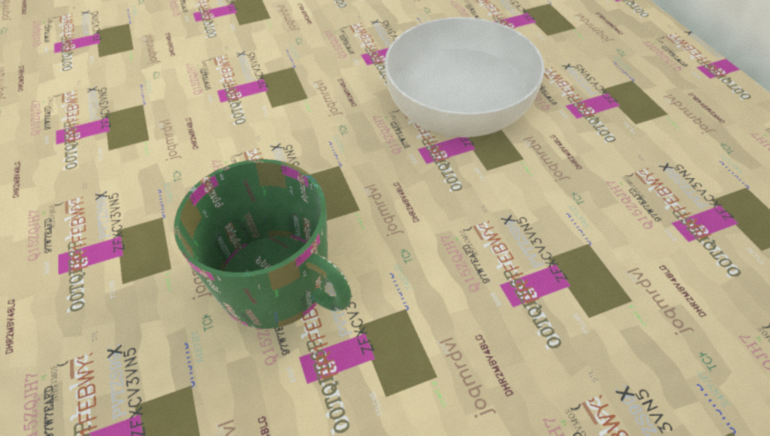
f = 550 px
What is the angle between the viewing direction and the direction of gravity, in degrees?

38 degrees.

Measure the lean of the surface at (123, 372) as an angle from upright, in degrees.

90 degrees.

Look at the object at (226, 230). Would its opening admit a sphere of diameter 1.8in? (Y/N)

Y.

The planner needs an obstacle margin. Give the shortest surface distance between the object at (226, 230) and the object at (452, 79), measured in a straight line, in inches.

5.7in.

